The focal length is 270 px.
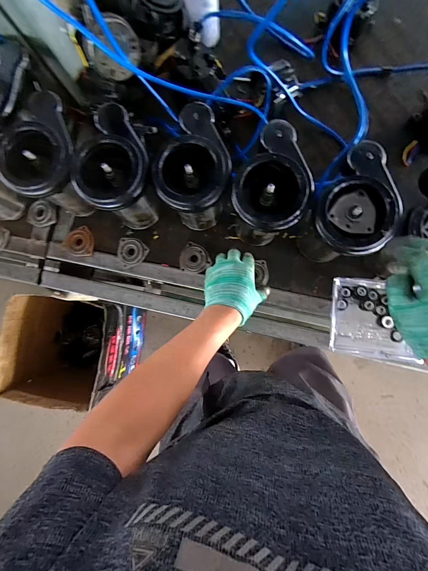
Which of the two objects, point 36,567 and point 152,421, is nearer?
point 36,567

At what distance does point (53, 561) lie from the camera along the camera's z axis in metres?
0.189

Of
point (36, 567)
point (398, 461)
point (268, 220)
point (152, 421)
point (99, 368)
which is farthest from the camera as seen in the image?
point (398, 461)

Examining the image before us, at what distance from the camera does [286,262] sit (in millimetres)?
586

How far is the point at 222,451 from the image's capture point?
289mm

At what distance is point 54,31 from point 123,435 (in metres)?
0.661

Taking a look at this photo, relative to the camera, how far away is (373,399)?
1.291 meters

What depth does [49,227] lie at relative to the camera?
2.031ft

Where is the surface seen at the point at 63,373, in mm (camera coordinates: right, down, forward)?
(-677, 396, 1226)

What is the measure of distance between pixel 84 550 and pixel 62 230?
0.593 meters

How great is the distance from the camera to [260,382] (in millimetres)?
440

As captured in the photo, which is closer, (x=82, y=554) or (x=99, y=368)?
(x=82, y=554)

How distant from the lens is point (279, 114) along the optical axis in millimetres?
550

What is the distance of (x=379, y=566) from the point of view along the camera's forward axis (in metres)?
0.185

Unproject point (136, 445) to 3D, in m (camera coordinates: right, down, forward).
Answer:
(-0.088, 0.184, 0.313)

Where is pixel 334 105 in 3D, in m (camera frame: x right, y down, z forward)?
(0.266, -0.396, 0.602)

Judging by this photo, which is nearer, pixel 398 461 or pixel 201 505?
pixel 201 505

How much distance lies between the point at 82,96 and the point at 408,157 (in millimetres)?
697

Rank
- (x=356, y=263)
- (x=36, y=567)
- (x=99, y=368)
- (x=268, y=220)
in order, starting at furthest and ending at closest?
(x=99, y=368)
(x=356, y=263)
(x=268, y=220)
(x=36, y=567)

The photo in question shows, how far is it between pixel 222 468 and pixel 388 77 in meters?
0.787

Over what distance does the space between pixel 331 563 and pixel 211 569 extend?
0.279ft

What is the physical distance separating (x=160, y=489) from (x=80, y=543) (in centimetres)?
6.3

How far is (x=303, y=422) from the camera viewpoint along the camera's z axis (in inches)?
13.34
